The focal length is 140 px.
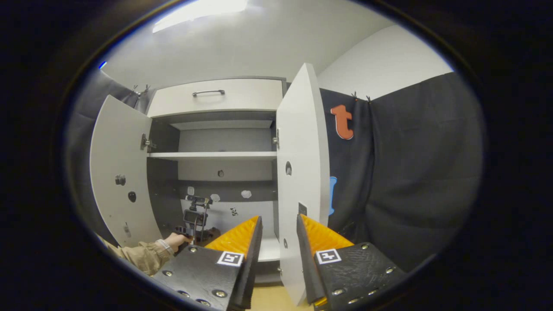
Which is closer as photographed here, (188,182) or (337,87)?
(188,182)

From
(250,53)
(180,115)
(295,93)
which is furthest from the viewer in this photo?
(250,53)

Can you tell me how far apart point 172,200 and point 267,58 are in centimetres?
201.5

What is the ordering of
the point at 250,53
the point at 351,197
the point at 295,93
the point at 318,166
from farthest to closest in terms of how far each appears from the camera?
1. the point at 250,53
2. the point at 351,197
3. the point at 295,93
4. the point at 318,166

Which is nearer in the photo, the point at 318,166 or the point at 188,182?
the point at 318,166

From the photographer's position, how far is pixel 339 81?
140.0 cm

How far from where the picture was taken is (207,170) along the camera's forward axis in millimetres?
607

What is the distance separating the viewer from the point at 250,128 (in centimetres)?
66.0

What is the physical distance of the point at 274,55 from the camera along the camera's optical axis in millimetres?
1392

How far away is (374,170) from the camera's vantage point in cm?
84.3

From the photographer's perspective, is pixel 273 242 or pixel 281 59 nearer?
pixel 273 242

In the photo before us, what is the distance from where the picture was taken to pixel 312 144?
18.9 centimetres

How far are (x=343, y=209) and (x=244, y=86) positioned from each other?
3.168 feet

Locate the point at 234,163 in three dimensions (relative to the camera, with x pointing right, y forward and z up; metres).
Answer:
(-0.199, 0.637, -0.027)

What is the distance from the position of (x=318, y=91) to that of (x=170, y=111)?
1.491 feet

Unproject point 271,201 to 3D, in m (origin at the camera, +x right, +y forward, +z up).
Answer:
(-0.025, 0.648, -0.238)

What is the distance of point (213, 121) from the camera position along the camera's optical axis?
497mm

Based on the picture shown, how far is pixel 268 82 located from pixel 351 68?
4.858ft

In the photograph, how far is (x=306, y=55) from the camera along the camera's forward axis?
139.6 cm

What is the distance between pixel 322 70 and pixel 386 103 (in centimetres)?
148.0

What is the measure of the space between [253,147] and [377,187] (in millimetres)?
894

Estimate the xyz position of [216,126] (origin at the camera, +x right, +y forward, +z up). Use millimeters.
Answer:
(-274, 582, 164)

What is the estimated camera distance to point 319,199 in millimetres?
166
